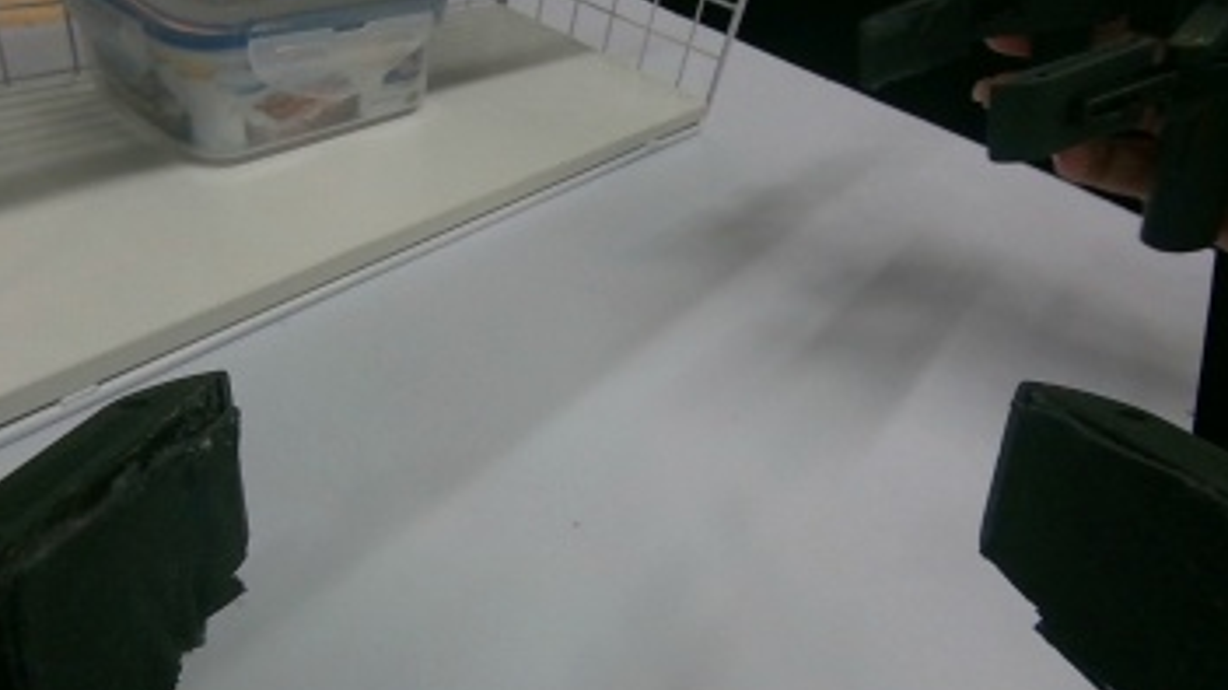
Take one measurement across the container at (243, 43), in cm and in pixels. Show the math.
Physical span ~ 12.2 cm
Opposite edges: (92, 59), (425, 59)
Span in the image = 425 - 92 = 333 px
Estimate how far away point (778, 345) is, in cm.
28.4
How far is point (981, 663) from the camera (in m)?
0.20
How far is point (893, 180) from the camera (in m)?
0.42
